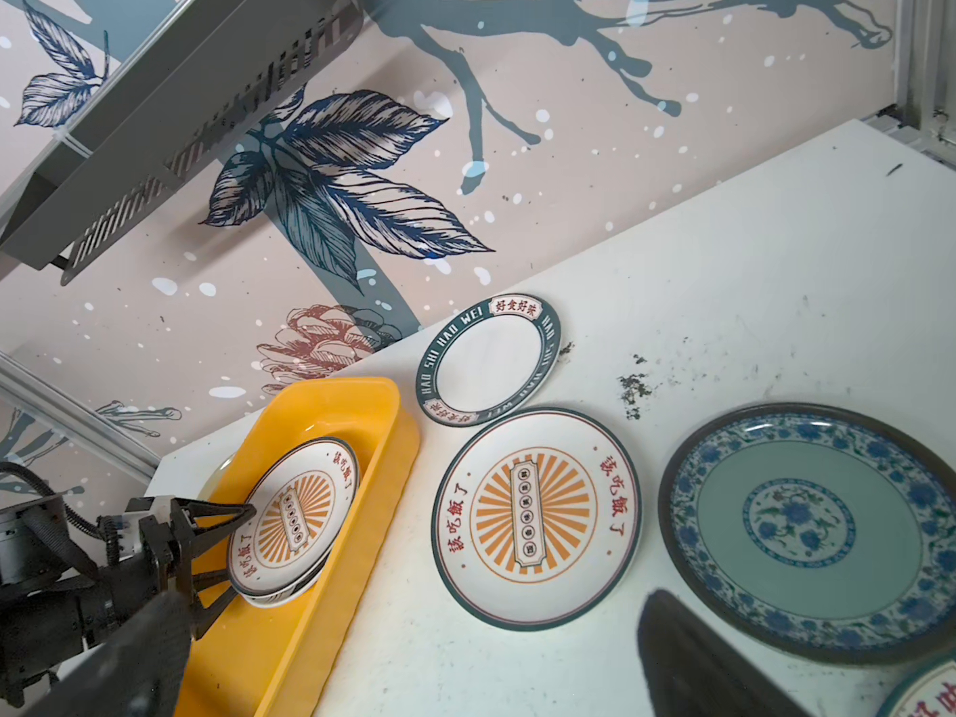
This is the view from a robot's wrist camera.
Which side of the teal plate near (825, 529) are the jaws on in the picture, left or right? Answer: left
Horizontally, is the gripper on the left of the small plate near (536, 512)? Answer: yes
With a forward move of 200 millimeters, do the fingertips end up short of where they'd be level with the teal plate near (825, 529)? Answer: no
